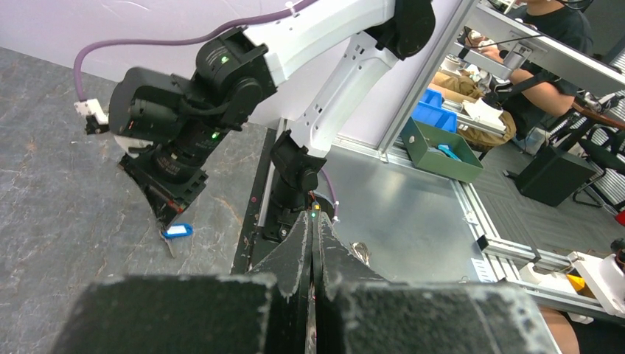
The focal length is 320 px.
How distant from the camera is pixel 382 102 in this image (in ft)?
2.67

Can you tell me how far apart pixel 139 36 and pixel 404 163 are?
0.73 meters

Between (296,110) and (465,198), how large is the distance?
0.52 meters

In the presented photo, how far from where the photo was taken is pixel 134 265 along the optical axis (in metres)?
0.44

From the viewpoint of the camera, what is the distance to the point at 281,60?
13.86 inches

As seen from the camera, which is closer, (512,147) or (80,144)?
(80,144)

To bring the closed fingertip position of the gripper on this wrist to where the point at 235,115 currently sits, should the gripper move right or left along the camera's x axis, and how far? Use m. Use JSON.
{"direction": "left", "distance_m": 0.088}

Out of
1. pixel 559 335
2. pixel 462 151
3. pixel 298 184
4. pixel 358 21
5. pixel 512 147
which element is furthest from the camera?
pixel 512 147

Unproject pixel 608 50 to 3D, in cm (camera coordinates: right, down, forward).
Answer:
(334.6, -146.4, 363.5)

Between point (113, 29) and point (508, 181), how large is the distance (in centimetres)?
319.8

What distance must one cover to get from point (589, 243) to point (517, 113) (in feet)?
6.42

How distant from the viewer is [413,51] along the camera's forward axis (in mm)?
447

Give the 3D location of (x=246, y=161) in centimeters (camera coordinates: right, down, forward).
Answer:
(-15.1, -3.4, 67.9)

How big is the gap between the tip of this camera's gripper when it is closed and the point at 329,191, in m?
0.56

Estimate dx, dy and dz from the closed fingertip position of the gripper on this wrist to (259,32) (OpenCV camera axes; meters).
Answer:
(-0.061, -0.177, 0.195)

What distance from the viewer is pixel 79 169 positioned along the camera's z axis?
0.52 m

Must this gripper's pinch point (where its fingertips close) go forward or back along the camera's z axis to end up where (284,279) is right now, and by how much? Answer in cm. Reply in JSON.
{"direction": "back", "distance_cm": 7.9}

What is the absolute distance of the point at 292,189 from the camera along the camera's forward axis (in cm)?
55.2

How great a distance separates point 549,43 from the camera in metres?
0.72

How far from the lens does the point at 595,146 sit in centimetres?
306.9

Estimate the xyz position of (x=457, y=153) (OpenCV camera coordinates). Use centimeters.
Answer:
(44.4, -7.6, 100.9)

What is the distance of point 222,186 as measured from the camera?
0.61m

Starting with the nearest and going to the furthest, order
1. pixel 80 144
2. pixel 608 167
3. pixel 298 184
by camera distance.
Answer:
pixel 298 184 → pixel 80 144 → pixel 608 167

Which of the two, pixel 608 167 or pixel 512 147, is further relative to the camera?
pixel 512 147

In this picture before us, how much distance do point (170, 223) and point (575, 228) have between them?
3358mm

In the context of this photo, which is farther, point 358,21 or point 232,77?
point 358,21

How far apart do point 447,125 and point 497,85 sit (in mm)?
556
